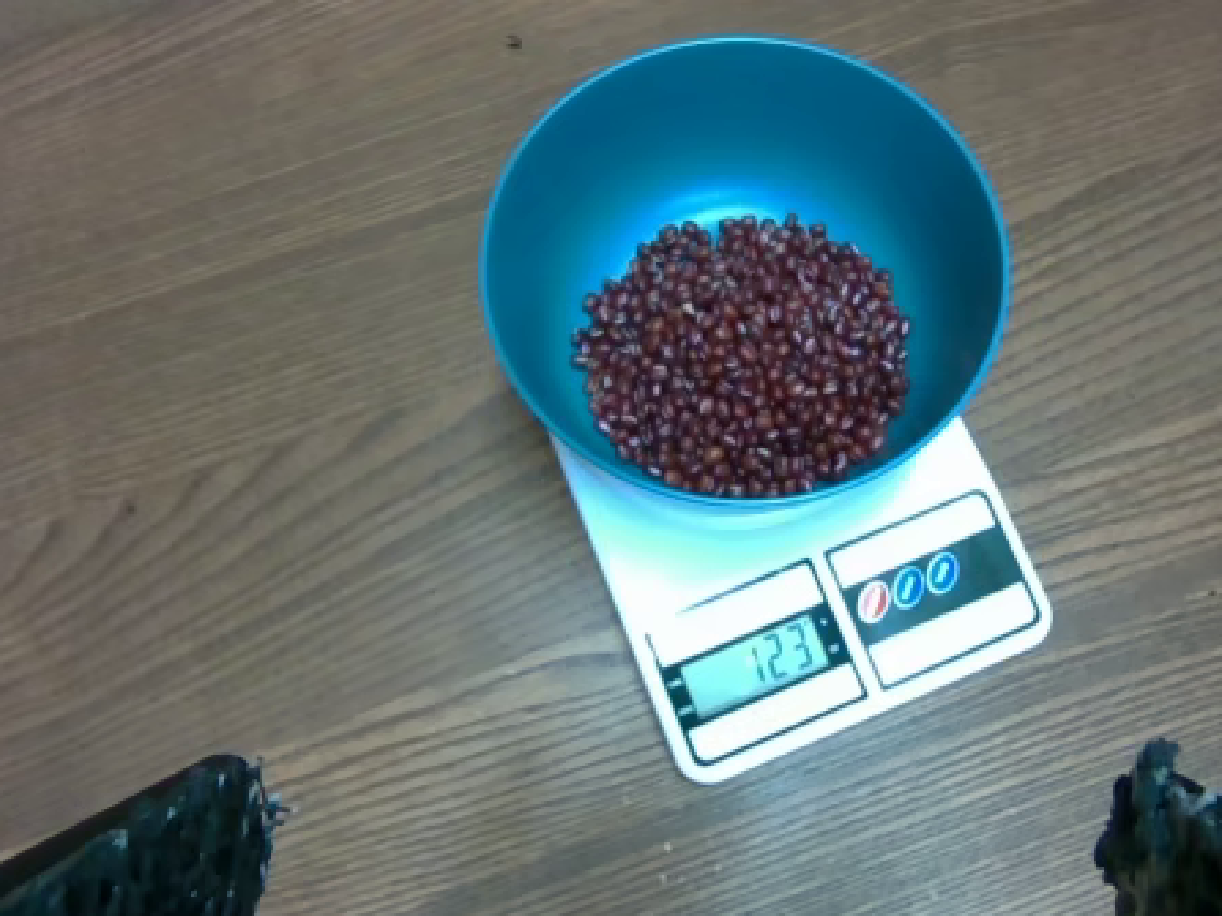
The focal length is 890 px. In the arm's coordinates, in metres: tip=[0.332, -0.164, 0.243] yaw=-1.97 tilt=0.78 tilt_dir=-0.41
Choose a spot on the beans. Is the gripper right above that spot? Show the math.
Beans: at (742, 348)
Going straight down, the gripper lands at: (688, 795)
Gap right in the image: about 0.017 m
Gap up in the image: about 0.155 m
Image right, in the arm's axes = (cos(yaw), sin(yaw)) = (cos(-1.97), sin(-1.97)) = (-0.389, -0.921)
Image up, in the arm's axes = (-sin(yaw), cos(yaw)) = (0.921, -0.389)
Move = gap right * image right + gap up * image up = 0.017 * (-0.389, -0.921) + 0.155 * (0.921, -0.389) = (0.136, -0.076) m
Target = tip + move = (0.332, -0.164) + (0.136, -0.076) = (0.468, -0.240) m
Length of the move = sqrt(0.136^2 + (-0.076)^2) = 0.156 m
Lined up (within 0.02 m)? 0.156 >= 0.02, so no
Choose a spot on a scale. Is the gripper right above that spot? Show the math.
Scale: at (919, 643)
Going straight down, the gripper lands at: (688, 795)
Gap right in the image: about 0.086 m
Gap up in the image: about 0.055 m
Image right, in the arm's axes = (cos(yaw), sin(yaw)) = (cos(-1.97), sin(-1.97)) = (-0.389, -0.921)
Image up, in the arm's axes = (-sin(yaw), cos(yaw)) = (0.921, -0.389)
Move = gap right * image right + gap up * image up = 0.086 * (-0.389, -0.921) + 0.055 * (0.921, -0.389) = (0.017, -0.101) m
Target = tip + move = (0.332, -0.164) + (0.017, -0.101) = (0.349, -0.265) m
Length of the move = sqrt(0.017^2 + (-0.101)^2) = 0.102 m
Lined up (within 0.02 m)? 0.102 >= 0.02, so no
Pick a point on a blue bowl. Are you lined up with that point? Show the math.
Blue bowl: at (539, 203)
Going straight down, the gripper lands at: (688, 795)
Gap right in the image: about -0.054 m
Gap up in the image: about 0.191 m
Image right, in the arm's axes = (cos(yaw), sin(yaw)) = (cos(-1.97), sin(-1.97)) = (-0.389, -0.921)
Image up, in the arm's axes = (-sin(yaw), cos(yaw)) = (0.921, -0.389)
Move = gap right * image right + gap up * image up = -0.054 * (-0.389, -0.921) + 0.191 * (0.921, -0.389) = (0.197, -0.025) m
Target = tip + move = (0.332, -0.164) + (0.197, -0.025) = (0.529, -0.189) m
Length of the move = sqrt(0.197^2 + (-0.025)^2) = 0.199 m
Lined up (within 0.02 m)? 0.199 >= 0.02, so no
